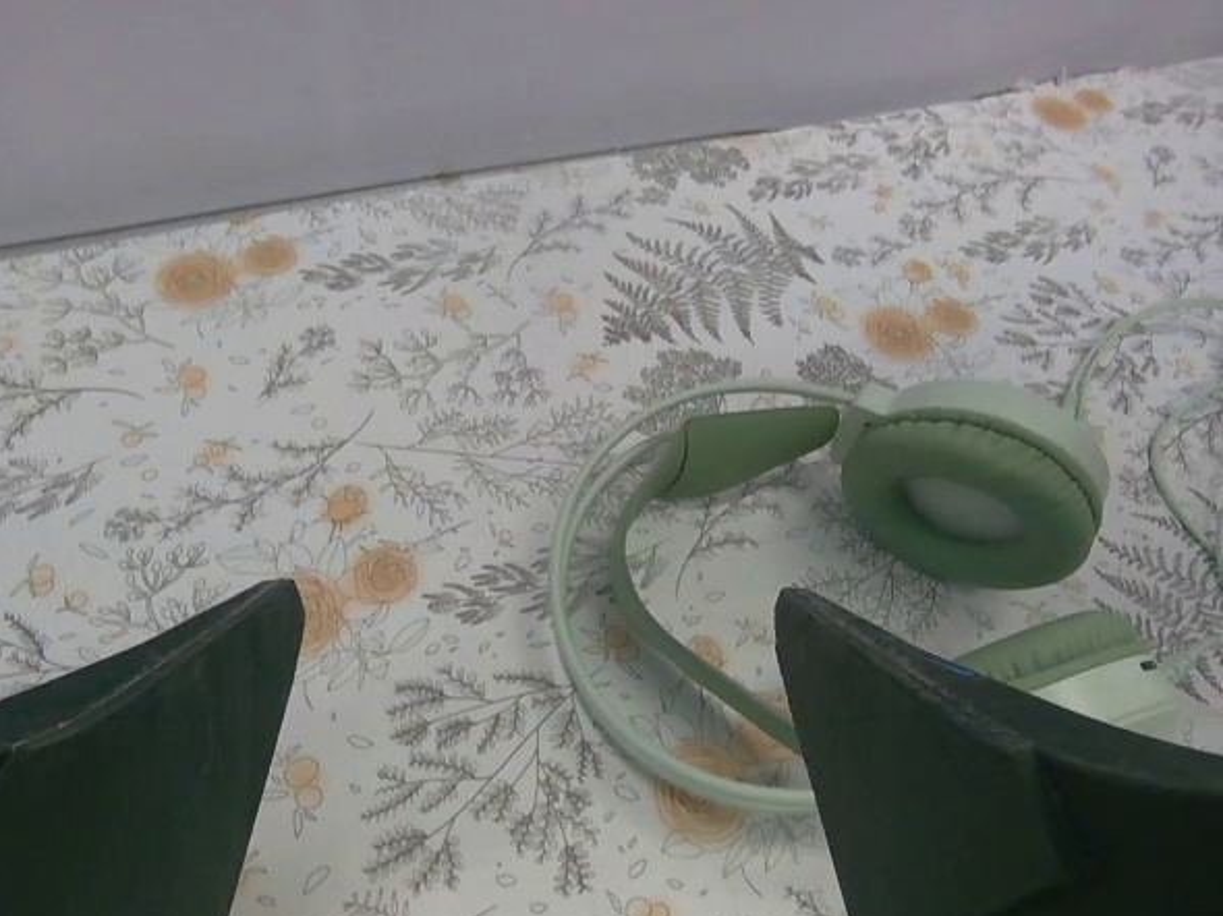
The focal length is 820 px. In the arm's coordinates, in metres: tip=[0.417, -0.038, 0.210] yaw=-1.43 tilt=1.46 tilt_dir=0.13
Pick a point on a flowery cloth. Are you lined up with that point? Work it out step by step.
Flowery cloth: at (349, 394)
Going straight down, the gripper lands at: (486, 827)
Error right in the image ≈ -0.077 m
Error up in the image ≈ 0.198 m
Image right, in the arm's axes = (cos(yaw), sin(yaw)) = (cos(-1.43), sin(-1.43)) = (0.140, -0.990)
Image up, in the arm's axes = (-sin(yaw), cos(yaw)) = (0.990, 0.140)
Move = error right × image right + error up × image up = -0.077 × (0.140, -0.990) + 0.198 × (0.990, 0.140) = (0.185, 0.104) m
Target = tip + move = (0.417, -0.038) + (0.185, 0.104) = (0.602, 0.066) m
Length of the move = √(0.185² + 0.104²) = 0.212 m
Lined up (within 0.02 m)? 0.212 ≥ 0.02, so no
